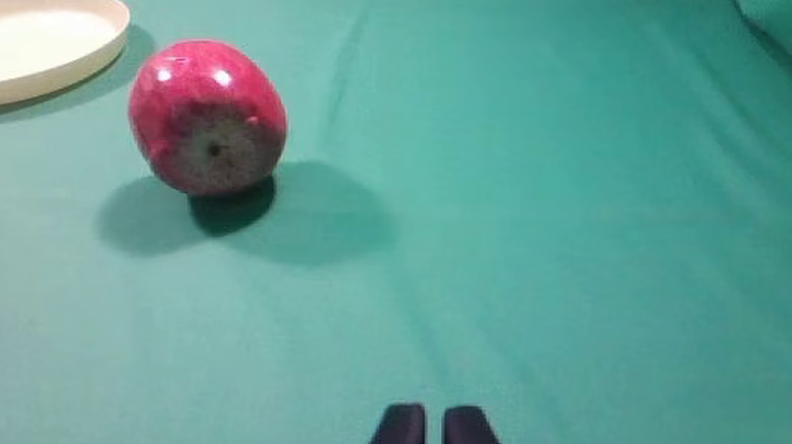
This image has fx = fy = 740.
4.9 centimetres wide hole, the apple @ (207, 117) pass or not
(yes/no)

no

